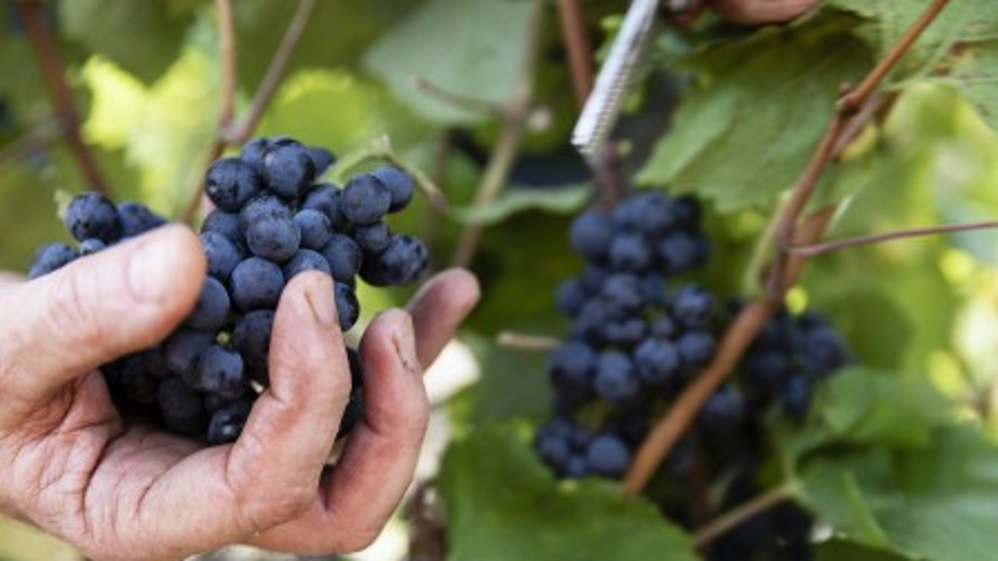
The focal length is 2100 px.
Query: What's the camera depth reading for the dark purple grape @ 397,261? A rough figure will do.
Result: 59 cm
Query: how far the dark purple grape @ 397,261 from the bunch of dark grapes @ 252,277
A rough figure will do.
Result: 5 cm
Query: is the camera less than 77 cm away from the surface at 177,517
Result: yes
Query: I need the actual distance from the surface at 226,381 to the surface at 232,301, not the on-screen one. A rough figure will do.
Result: 2 cm
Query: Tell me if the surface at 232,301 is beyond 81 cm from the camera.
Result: no
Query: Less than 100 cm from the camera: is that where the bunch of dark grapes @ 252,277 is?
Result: yes
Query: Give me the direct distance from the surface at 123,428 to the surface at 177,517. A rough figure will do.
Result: 5 cm
